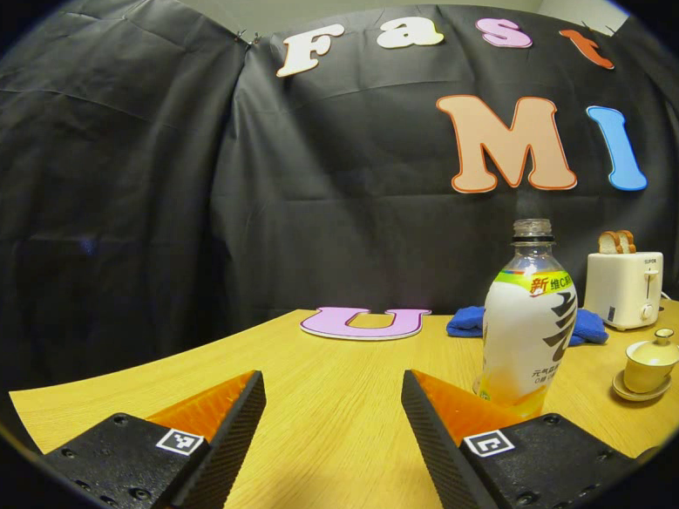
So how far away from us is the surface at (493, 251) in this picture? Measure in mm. I'd estimate 655 mm.
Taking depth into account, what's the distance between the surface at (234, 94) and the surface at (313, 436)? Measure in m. Estimated: 1.173 m.
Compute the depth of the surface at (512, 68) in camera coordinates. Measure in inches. Depth: 21.6 in.
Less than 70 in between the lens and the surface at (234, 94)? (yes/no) Yes
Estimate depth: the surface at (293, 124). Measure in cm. Approximately 84.5 cm.
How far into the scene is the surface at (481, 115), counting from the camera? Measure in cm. Depth: 60.3 cm.
